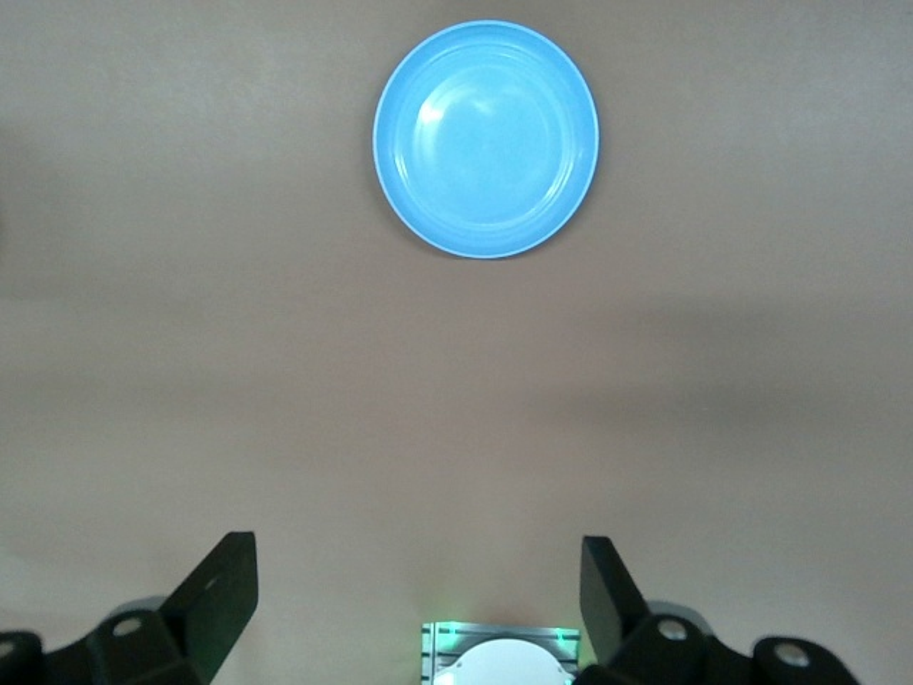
The lateral shift required before the jaws line up with the blue plate at (x=487, y=124) is 3.9 cm to the right.
The fingertips would draw even with the blue plate at (x=487, y=124) after a forward move of 36.7 cm.
In the wrist camera image, the vertical offset of the blue plate at (x=487, y=124) from the gripper's pointing line is 22.0 cm up.
